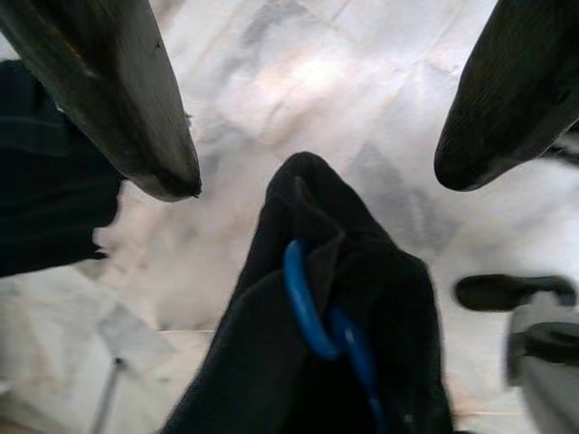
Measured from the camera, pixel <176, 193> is four inches away.
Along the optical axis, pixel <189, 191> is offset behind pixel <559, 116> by one inch.
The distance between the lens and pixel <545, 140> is three inches.
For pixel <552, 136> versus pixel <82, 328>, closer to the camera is pixel <552, 136>.
